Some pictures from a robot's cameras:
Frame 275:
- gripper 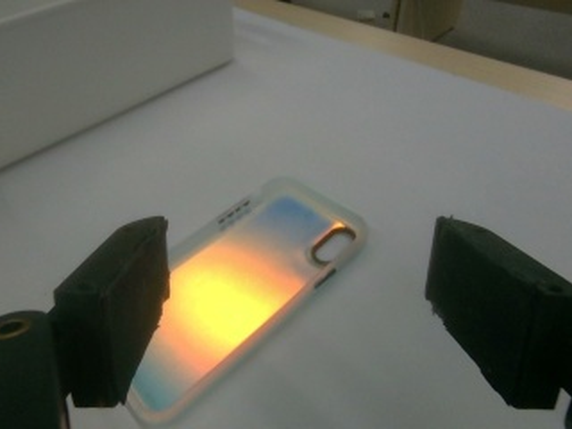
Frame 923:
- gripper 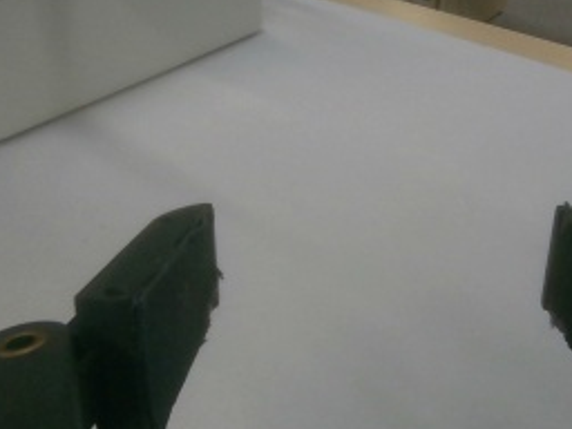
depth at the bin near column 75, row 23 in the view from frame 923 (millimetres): 342
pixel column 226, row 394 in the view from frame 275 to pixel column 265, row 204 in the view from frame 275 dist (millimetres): 116
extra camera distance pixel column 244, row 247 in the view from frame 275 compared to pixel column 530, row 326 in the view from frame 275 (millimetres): 152
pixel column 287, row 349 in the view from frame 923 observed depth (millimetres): 218
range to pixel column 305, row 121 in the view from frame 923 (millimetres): 347
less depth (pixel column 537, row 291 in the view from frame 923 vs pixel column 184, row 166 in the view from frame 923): pixel column 537, row 291 in the view from frame 923
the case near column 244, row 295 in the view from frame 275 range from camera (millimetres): 201
